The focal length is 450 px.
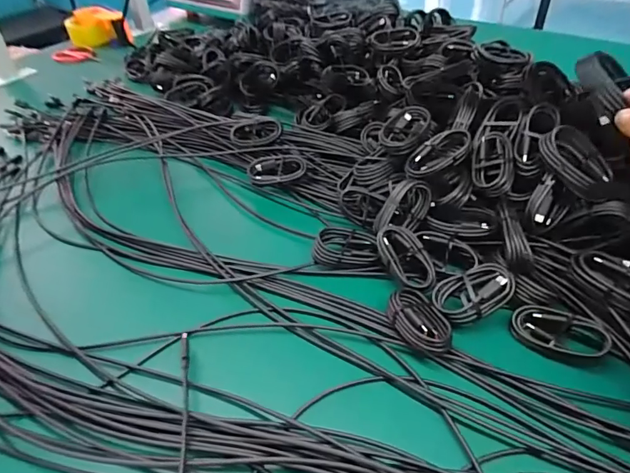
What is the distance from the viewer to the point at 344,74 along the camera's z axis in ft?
2.25

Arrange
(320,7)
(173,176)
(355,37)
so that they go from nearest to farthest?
1. (173,176)
2. (355,37)
3. (320,7)

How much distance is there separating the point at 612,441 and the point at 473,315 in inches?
5.18

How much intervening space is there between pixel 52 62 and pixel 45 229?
0.62 meters

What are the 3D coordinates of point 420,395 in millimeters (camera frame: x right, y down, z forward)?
(83, 125, 349)

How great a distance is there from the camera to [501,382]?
360 mm

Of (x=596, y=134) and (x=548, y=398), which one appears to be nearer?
(x=548, y=398)

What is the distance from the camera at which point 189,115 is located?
70.3 cm

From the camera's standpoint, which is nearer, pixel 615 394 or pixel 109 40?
pixel 615 394

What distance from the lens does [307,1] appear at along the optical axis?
3.087 ft

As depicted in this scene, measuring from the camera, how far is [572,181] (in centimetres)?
41.6

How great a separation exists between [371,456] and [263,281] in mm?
201

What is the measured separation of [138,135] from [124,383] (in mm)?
425

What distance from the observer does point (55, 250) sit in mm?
533

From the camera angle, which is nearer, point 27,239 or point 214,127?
point 27,239

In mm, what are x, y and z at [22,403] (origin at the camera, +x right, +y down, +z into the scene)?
(-227, 130, 350)

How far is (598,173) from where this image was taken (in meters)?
0.41

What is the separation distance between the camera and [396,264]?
0.43 meters

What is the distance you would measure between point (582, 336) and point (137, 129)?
63.8 centimetres

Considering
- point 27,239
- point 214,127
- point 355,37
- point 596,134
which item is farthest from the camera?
point 355,37

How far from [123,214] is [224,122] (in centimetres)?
20.8

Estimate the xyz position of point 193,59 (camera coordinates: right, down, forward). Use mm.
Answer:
(-227, -332, 860)

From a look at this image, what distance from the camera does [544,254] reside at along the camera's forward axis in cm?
43.4
